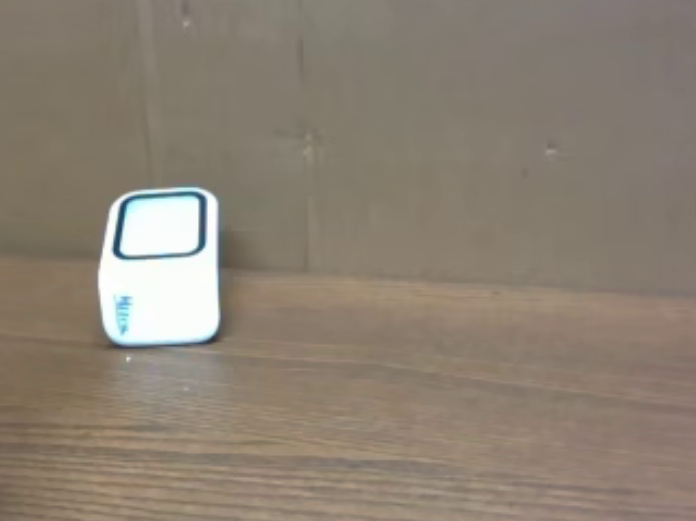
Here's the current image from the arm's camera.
**If I'm looking through this camera, how far away is pixel (494, 430)? Report lengths in centimeters.**
approx. 43.3 centimeters

**If I'm looking through this camera, how far away is pixel (230, 83)? Report lengths in centimeters.**
approx. 60.7 centimeters

**If I'm looking through this camera, how far away is pixel (151, 430)? Report lengths in centimeters.**
approx. 42.2 centimeters

**If I'm looking through this camera, how far away is pixel (22, 423)? Report lengths in centimeters.**
approx. 42.3 centimeters

**If I'm looking through this camera, how far away is pixel (286, 190)? Report lengths in centimeters.**
approx. 63.5 centimeters

**If I'm looking through this camera, how far away is pixel (60, 101)? Report lengths in centimeters.**
approx. 64.1 centimeters

**Find the distance between pixel (463, 199) and the camera. Report lengths in centimeters.**
approx. 61.1 centimeters

**what's the real distance pixel (286, 190) to pixel (463, 199)
Report lengths in centimeters.**
approx. 15.0 centimeters

